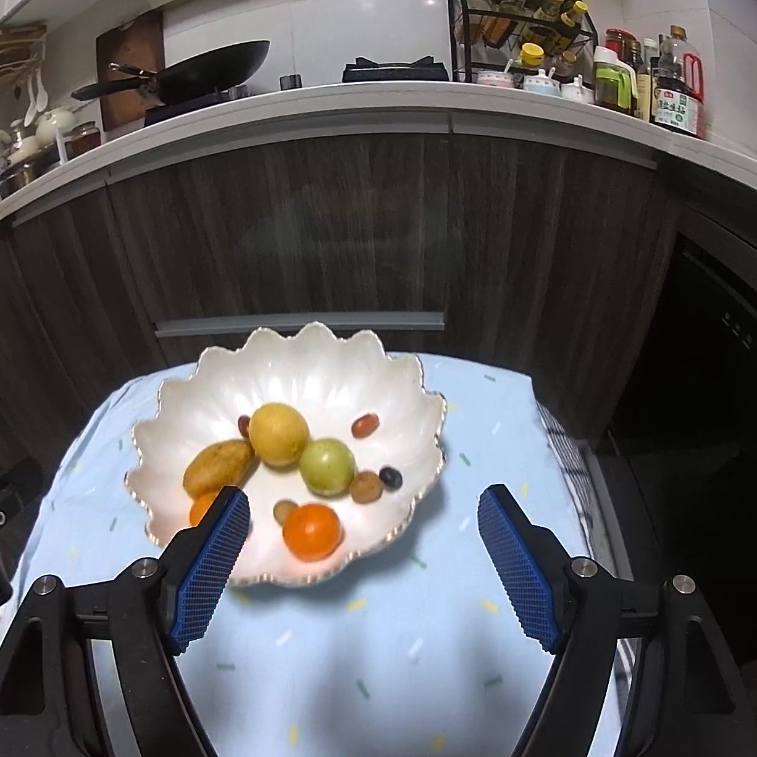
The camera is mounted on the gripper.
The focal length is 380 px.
Of the green fruit @ (328, 465) and the white scalloped bowl @ (334, 379), the one in front from the camera's view is the green fruit.
Relative to the camera, the pale blue cloth @ (407, 660) sits at a depth of 21.8 cm.
The green fruit @ (328, 465) is approximately 4.7 cm in width.
The Euclidean distance from the green fruit @ (328, 465) to the pale blue cloth @ (407, 660) measures 16.8 cm.
